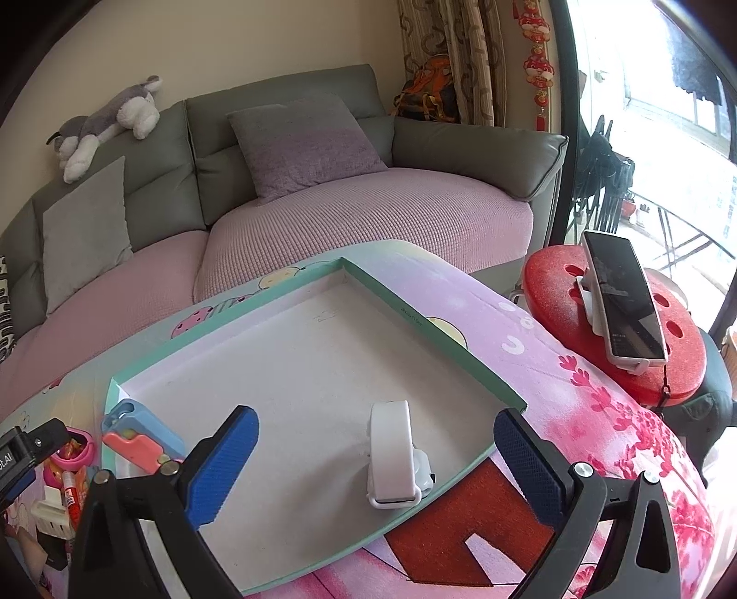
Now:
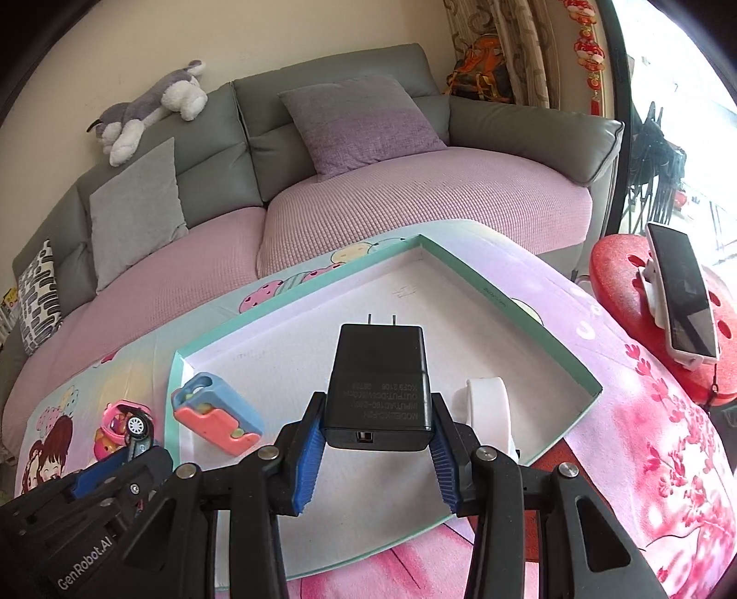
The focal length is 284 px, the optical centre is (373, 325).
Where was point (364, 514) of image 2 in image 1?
[283, 539]
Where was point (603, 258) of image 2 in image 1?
[537, 270]
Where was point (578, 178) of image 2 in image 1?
[518, 193]
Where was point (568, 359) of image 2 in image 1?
[488, 376]
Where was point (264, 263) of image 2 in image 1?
[200, 289]
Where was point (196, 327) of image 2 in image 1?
[133, 354]
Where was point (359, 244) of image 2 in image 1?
[287, 269]
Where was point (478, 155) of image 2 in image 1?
[418, 175]
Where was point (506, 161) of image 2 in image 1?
[445, 180]
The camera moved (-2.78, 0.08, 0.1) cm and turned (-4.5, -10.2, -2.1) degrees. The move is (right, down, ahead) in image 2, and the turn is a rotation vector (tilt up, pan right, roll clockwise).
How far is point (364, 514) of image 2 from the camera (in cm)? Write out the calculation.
Match in image 1: (283, 539)
Lens distortion: too large to triangulate
Depth ≈ 14.2 cm
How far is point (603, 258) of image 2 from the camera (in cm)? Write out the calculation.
Match in image 1: (537, 270)
Lens distortion: too large to triangulate
Depth ≈ 26.6 cm
